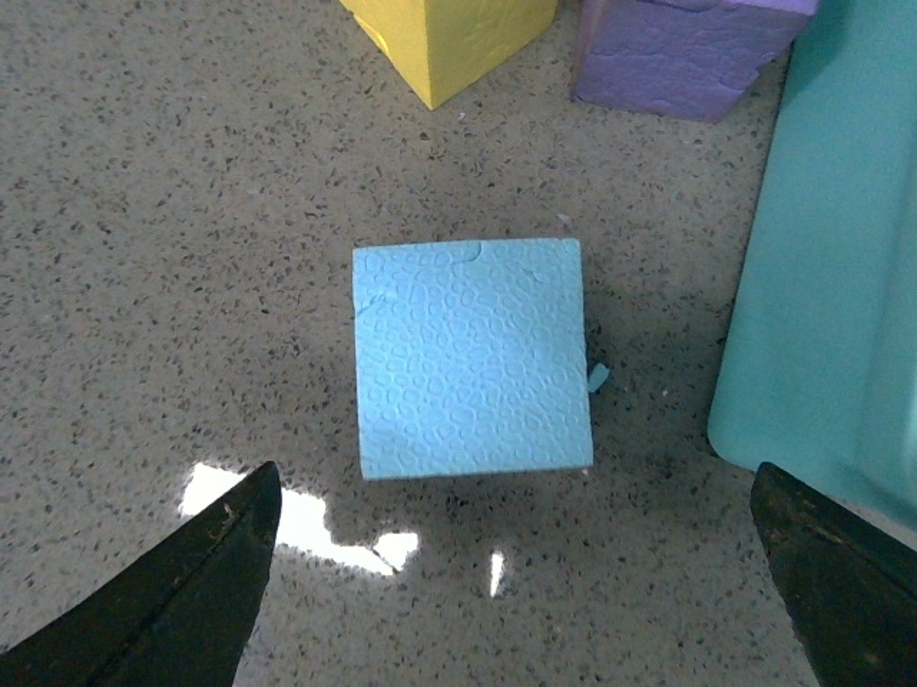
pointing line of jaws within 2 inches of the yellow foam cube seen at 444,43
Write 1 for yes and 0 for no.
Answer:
0
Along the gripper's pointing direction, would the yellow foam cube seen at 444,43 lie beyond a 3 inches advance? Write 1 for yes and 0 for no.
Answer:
1
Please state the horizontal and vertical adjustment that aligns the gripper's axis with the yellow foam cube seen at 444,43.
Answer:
left 0.5 inches, up 2.5 inches
